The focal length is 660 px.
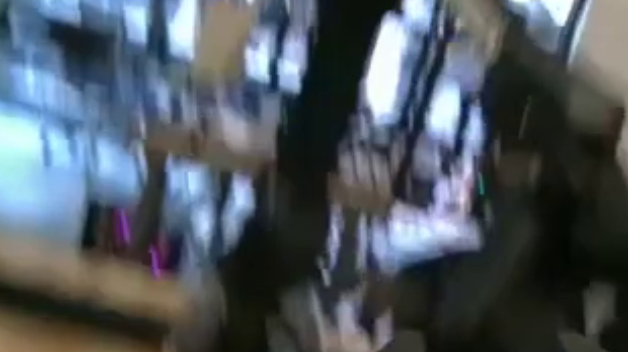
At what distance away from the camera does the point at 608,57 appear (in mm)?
3978

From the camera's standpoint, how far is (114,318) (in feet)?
2.163

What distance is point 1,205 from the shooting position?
11.313 ft

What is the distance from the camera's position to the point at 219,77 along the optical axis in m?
2.181

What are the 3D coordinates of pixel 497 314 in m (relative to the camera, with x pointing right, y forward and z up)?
(0.094, 0.322, -0.071)

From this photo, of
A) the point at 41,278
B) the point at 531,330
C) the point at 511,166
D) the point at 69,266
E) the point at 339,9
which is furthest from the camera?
the point at 69,266

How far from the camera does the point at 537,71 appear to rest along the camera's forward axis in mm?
373

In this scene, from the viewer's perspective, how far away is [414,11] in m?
0.482

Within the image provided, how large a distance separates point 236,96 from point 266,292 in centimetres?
161.6

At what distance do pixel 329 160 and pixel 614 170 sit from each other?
31.2 centimetres

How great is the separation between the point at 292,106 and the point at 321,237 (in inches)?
4.81

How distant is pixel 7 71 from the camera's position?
4128 millimetres

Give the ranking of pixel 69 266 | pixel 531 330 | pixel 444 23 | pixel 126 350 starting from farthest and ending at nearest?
pixel 69 266 → pixel 126 350 → pixel 444 23 → pixel 531 330

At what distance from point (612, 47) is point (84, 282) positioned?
13.048 ft

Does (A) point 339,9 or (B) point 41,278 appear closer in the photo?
(A) point 339,9

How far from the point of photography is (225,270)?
62.1 centimetres

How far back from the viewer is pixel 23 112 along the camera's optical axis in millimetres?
4122

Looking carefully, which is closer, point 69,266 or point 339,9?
point 339,9

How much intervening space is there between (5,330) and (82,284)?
4.26 inches

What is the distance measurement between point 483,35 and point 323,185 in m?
0.249

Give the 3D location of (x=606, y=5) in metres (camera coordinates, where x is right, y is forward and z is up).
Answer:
(1.830, 3.996, 1.083)

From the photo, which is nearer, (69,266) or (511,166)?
(511,166)

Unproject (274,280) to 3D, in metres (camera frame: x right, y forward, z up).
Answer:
(-0.035, 0.617, -0.097)
